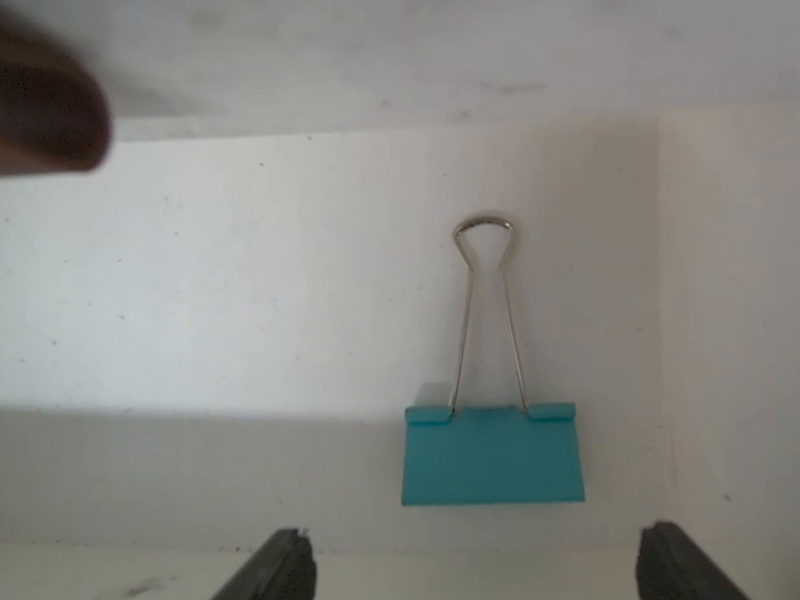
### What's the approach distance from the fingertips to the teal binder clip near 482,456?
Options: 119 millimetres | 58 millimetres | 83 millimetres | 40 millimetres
40 millimetres

